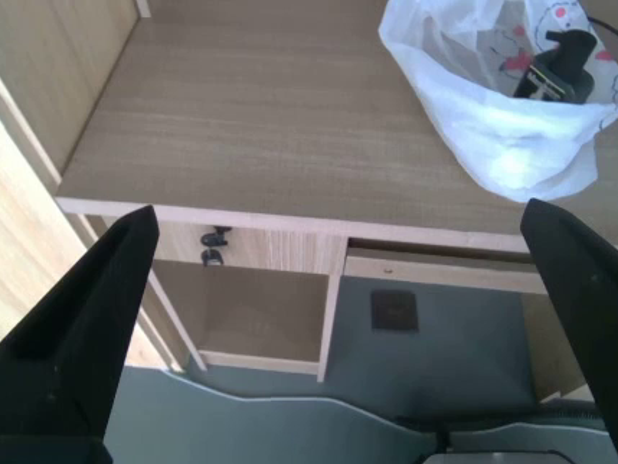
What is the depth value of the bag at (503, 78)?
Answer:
I'd estimate 631 mm.
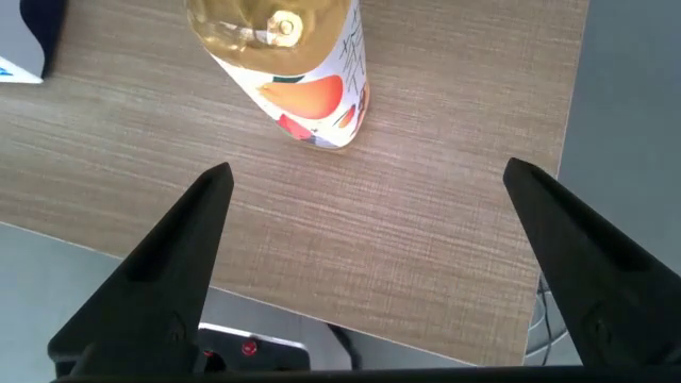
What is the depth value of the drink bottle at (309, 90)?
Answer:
I'd estimate 150 mm.
